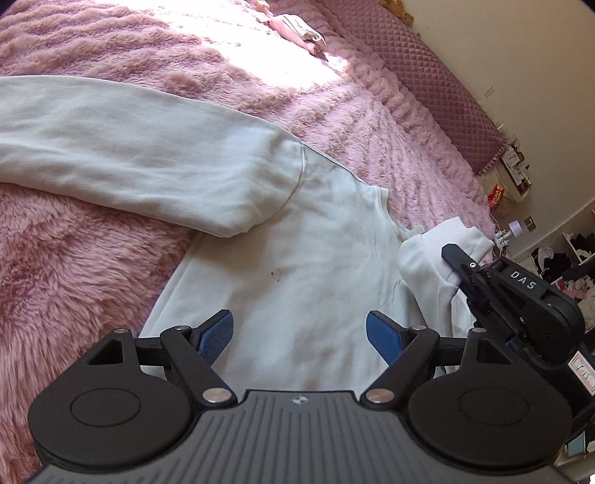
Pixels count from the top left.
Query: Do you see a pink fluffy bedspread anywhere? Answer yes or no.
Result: yes
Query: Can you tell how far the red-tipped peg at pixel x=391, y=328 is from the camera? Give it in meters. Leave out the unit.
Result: can't see any red-tipped peg
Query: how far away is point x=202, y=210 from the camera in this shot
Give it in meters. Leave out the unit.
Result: 0.191
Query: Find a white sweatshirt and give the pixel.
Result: x=316, y=261
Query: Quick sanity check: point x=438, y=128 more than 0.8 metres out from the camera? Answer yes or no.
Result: yes
